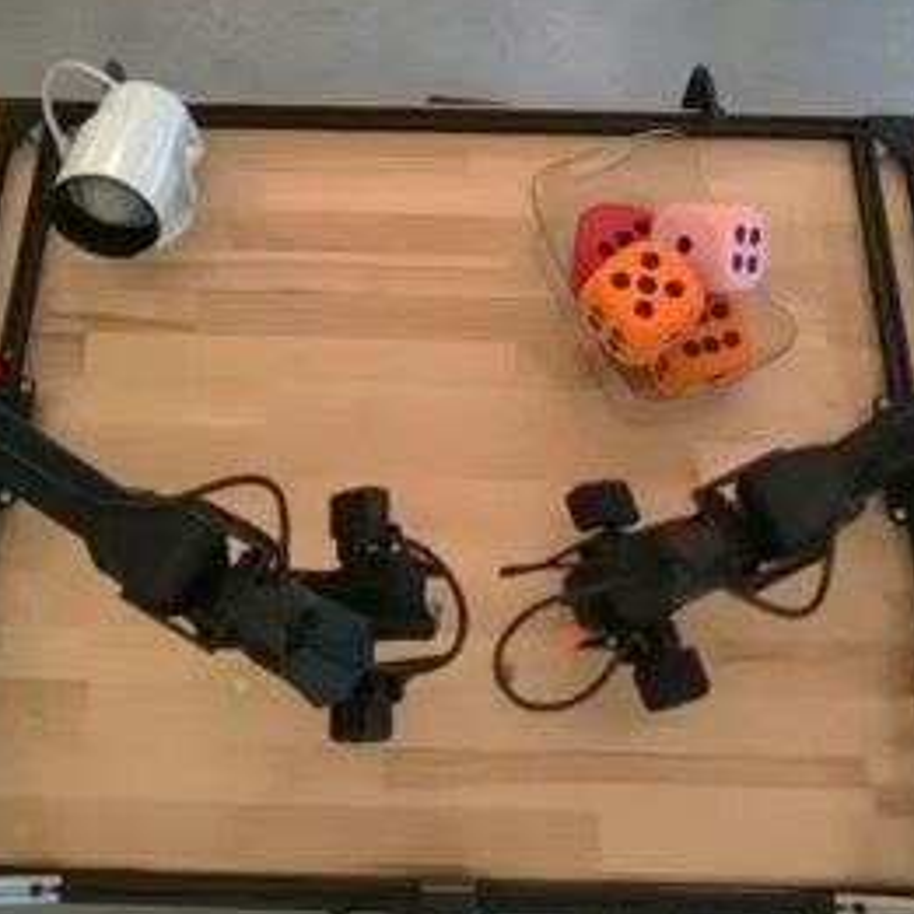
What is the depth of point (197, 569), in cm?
71.6
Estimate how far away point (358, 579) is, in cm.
77.0
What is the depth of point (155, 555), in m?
0.70
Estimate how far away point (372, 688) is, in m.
0.79
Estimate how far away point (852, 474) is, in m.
0.75
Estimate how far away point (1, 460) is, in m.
0.67
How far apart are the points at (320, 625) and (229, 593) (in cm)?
6.8
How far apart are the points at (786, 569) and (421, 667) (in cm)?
27.3
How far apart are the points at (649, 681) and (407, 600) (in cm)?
23.9
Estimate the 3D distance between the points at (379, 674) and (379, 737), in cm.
4.2
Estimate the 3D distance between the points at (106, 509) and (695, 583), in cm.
40.5
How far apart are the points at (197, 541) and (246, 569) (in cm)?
3.6
